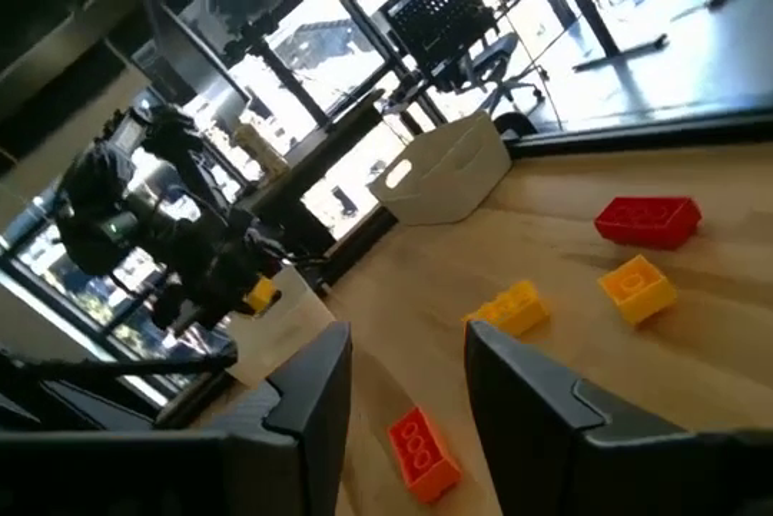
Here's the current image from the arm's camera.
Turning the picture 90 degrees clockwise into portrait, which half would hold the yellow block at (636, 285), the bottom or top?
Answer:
bottom
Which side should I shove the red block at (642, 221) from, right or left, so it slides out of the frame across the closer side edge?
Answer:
left
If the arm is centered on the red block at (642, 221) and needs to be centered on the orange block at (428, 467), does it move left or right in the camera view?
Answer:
left
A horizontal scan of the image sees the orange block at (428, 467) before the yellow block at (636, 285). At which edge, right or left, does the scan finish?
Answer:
right
